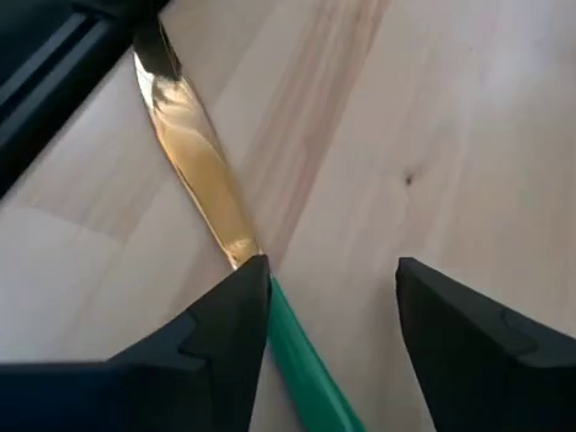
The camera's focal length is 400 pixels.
<question>Please compare the surface at x=197, y=314 and the knife at x=191, y=154 and say which is nearer to the camera.</question>
<answer>surface at x=197, y=314</answer>
<question>Checking: how far is the green handle at x=302, y=363 from my camera right now? Use millimeters. Leave out the unit.</question>
<answer>88</answer>
<question>Say the depth of the surface at x=160, y=174. Use millimeters. Leave out the unit.</question>
<answer>109</answer>
<question>What's the depth to the surface at x=282, y=99? Use millimeters. Leave out the unit.</question>
<answer>115</answer>
<question>Please report the distance between the lens and the surface at x=117, y=51. Use millimeters. Leave out the unit.</question>
<answer>124</answer>
<question>please estimate depth for the surface at x=341, y=352
Use millimeters. Leave out the unit.</question>
<answer>91</answer>
<question>Where along the depth axis is the surface at x=229, y=184, counting from the camera? Use millimeters. Leave out the unit.</question>
<answer>106</answer>
<question>how about the surface at x=392, y=206, is it farther than 200 mm from the camera
Return a boolean.</question>
<answer>false</answer>
